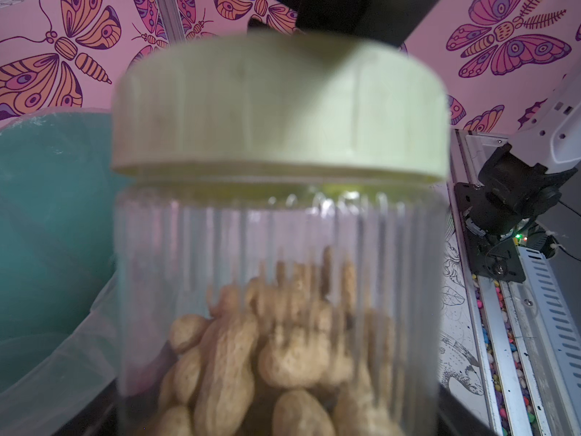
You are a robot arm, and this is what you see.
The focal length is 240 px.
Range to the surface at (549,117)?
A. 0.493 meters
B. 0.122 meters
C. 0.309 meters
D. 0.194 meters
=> C.
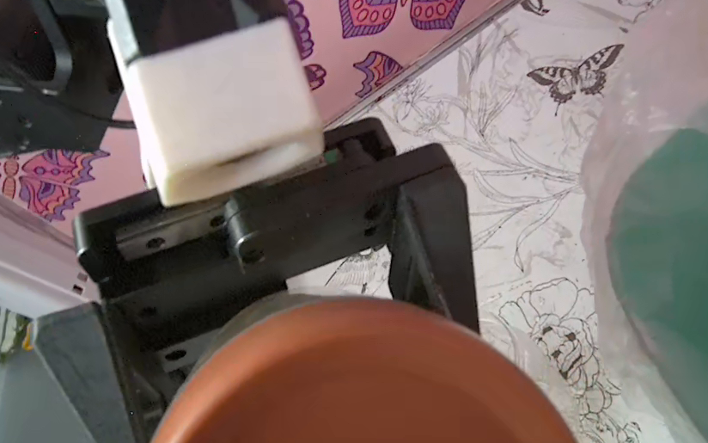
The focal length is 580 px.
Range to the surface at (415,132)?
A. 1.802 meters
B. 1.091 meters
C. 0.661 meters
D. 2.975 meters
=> C.
